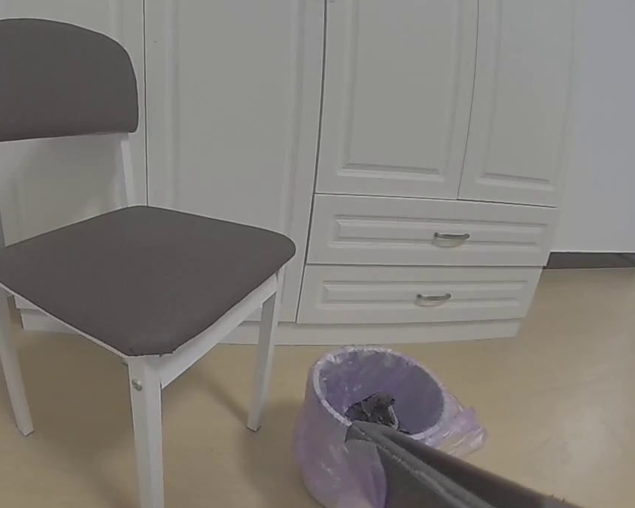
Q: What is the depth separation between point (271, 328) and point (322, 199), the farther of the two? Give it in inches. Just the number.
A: 10
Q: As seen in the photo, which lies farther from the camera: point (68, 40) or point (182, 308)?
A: point (68, 40)
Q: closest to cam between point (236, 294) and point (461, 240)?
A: point (236, 294)
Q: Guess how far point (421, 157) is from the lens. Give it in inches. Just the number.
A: 39
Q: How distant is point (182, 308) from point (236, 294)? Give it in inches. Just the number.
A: 3
